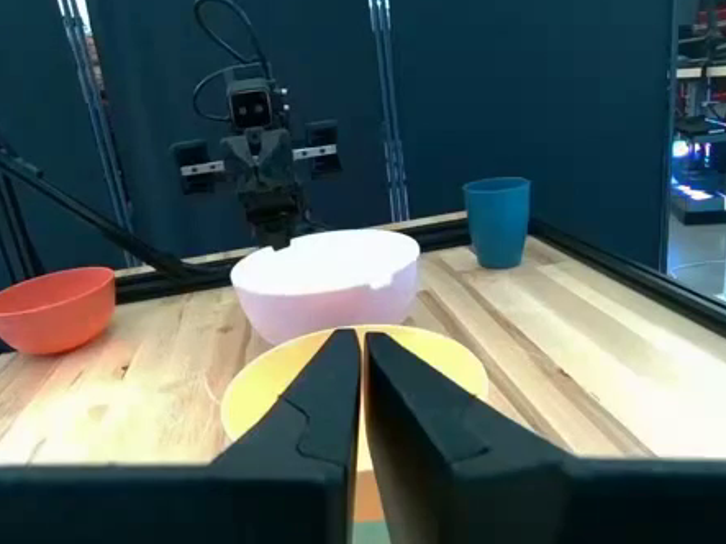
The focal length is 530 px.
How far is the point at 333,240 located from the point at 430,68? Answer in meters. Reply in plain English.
Between the point at 333,240 and the point at 430,68, the distance is 1.17 m.
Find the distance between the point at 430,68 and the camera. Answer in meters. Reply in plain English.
The estimated depth of the point at 430,68 from the camera is 1.60 m.
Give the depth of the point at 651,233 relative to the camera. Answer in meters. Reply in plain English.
The point at 651,233 appears at a camera distance of 1.89 m.
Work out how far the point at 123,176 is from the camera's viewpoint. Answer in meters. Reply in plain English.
Seen from the camera, the point at 123,176 lies at a depth of 1.62 m.
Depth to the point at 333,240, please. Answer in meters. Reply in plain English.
The distance from the camera to the point at 333,240 comes out to 0.60 m.
